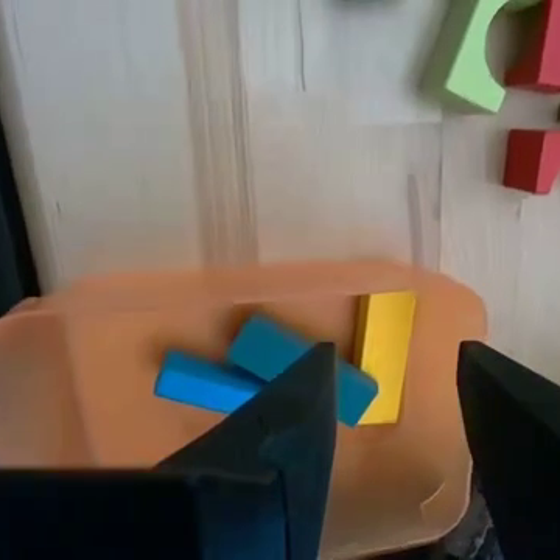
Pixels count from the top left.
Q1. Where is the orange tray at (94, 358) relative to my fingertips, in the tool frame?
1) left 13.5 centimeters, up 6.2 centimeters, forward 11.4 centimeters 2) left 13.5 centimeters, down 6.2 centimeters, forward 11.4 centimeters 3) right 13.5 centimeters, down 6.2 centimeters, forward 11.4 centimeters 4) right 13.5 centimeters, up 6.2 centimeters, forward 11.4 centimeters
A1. 2)

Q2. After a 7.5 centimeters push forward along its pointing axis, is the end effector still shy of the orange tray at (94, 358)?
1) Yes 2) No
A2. 1)

